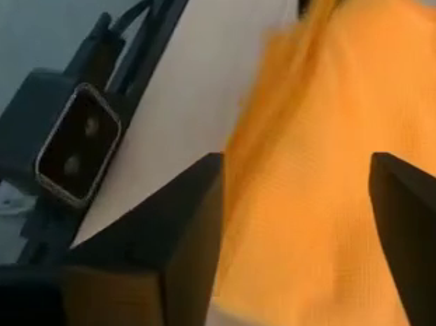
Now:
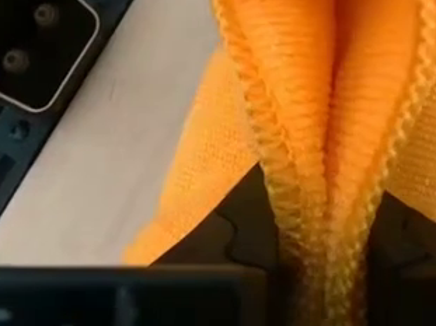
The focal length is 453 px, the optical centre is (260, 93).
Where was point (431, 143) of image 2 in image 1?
hidden
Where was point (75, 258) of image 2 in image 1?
hidden
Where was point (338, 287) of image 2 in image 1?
moved
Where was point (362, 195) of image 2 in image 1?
moved
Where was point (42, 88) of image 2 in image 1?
[84, 183]
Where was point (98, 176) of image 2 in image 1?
hidden
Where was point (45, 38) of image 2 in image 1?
[90, 144]
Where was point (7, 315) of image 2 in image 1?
on the gripper
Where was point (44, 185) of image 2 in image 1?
hidden
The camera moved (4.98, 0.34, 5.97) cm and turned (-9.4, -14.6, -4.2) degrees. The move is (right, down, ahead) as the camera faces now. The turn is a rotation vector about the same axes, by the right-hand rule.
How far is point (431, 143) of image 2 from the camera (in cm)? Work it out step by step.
Match in image 1: hidden, so can't triangulate
Estimated depth ~ 11.0 cm
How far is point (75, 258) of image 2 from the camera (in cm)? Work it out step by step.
Match in image 1: hidden, so can't triangulate
Estimated depth ~ 15.0 cm
